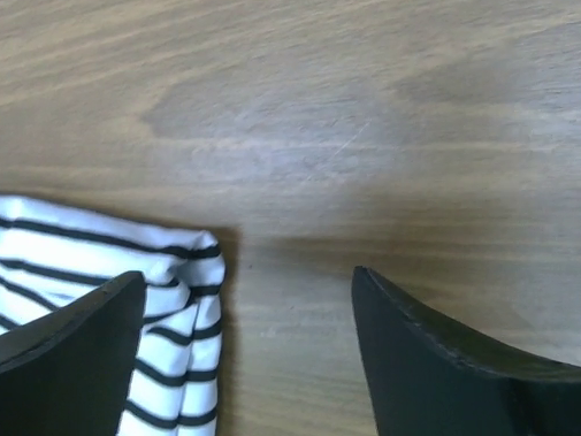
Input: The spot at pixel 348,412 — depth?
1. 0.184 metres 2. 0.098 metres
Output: 1
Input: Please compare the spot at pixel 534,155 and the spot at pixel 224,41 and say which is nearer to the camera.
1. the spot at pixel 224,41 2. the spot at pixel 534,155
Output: 2
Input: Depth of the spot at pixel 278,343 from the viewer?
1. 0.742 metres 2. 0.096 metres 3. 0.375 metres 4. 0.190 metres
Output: 4
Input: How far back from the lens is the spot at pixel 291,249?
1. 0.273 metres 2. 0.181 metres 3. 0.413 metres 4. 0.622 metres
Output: 2
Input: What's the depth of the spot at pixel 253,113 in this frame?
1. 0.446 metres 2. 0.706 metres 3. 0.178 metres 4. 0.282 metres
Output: 3
